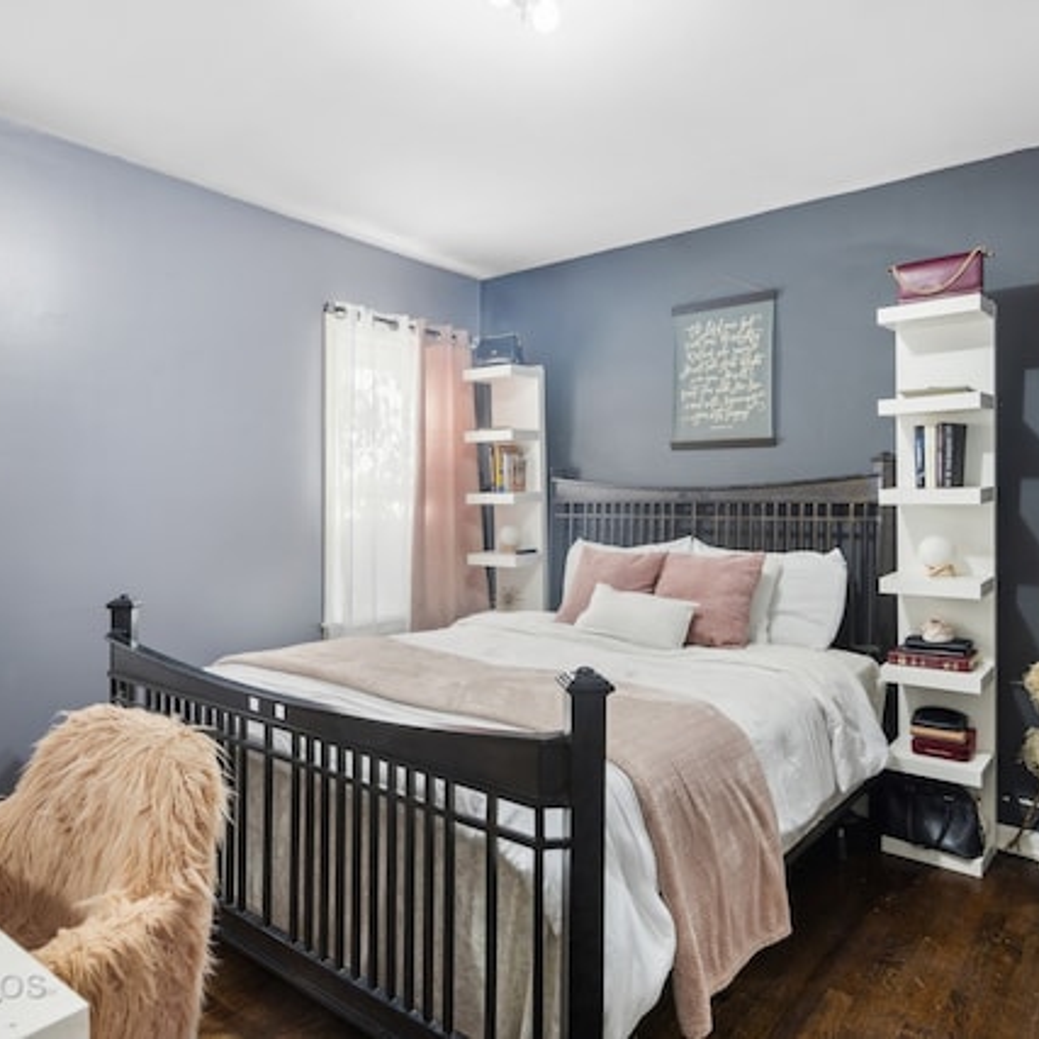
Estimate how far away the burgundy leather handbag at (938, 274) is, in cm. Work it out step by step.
Edges: (891, 274), (987, 255)
Actual size ≈ 34.5 cm
Size in pixels = √((987 - 891)² + (274 - 255)²) = 98 px
Focal length ≈ 790 px
Depth = focal length × actual size / size in pixels = 790 × 34.5 / 98 = 278.1 cm
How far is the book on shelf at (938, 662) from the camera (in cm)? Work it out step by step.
Edges: (887, 659), (978, 662)
Actual size ≈ 31.6 cm
Size in pixels = √((978 - 887)² + (662 - 659)²) = 91 px
Depth = focal length × actual size / size in pixels = 790 × 31.6 / 91 = 274.3 cm
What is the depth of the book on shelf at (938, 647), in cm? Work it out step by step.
Edges: (901, 643), (975, 648)
Actual size ≈ 26.2 cm
Size in pixels = √((975 - 901)² + (648 - 643)²) = 74 px
Depth = focal length × actual size / size in pixels = 790 × 26.2 / 74 = 279.7 cm
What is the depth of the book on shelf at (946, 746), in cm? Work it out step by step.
Edges: (911, 746), (974, 747)
Actual size ≈ 22.2 cm
Size in pixels = √((974 - 911)² + (747 - 746)²) = 63 px
Depth = focal length × actual size / size in pixels = 790 × 22.2 / 63 = 278.4 cm
